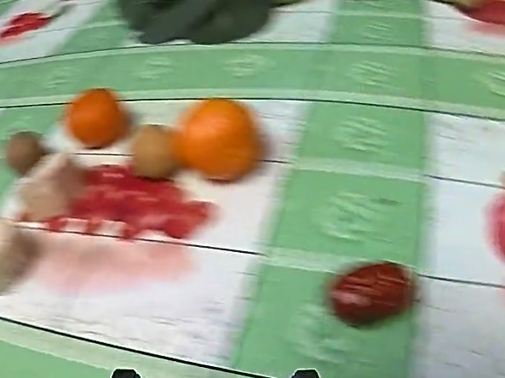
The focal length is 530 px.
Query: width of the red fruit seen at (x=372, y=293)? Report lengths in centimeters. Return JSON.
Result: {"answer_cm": 1.9}
